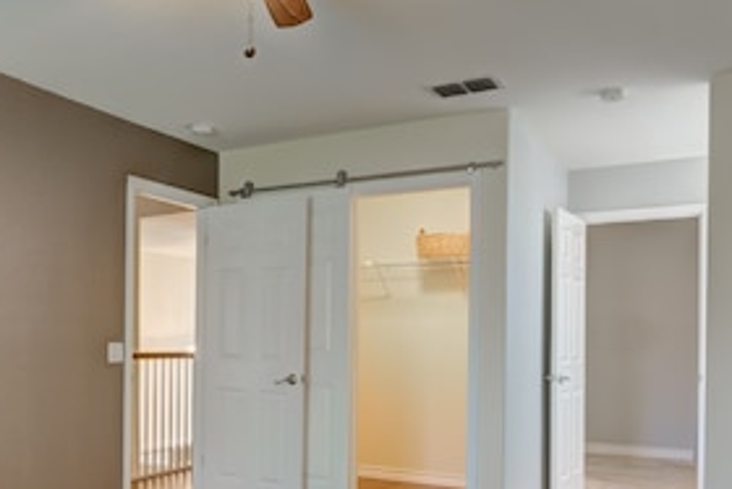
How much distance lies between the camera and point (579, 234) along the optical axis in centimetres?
593

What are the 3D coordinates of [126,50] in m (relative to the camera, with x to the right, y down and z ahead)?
(-1.12, -0.88, 3.61)

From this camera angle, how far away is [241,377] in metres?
5.14

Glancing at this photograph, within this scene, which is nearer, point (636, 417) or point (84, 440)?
point (84, 440)

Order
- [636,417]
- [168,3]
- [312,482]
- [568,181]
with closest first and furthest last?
[168,3]
[312,482]
[568,181]
[636,417]

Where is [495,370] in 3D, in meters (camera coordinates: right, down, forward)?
(0.73, 0.75, 4.58)

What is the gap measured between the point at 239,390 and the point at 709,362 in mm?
2783

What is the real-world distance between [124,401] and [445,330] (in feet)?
10.3

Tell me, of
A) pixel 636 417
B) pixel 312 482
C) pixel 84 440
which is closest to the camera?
pixel 84 440

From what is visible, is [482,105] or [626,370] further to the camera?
[626,370]

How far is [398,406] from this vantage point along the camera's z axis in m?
6.83

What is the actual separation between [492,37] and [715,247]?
5.14 ft

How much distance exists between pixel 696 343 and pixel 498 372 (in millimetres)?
4649

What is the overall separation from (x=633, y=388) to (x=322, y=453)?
4819mm

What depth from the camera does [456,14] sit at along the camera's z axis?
3.40 m

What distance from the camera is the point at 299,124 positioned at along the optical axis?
4.95 meters

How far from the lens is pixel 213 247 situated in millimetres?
5359

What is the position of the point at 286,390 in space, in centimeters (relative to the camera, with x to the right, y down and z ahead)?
(-53, 97, 497)

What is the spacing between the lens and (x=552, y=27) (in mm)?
3579

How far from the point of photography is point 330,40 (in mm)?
3621

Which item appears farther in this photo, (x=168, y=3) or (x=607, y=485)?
(x=607, y=485)

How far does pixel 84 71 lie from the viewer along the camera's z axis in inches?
152

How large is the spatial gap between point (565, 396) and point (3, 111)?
13.1 feet
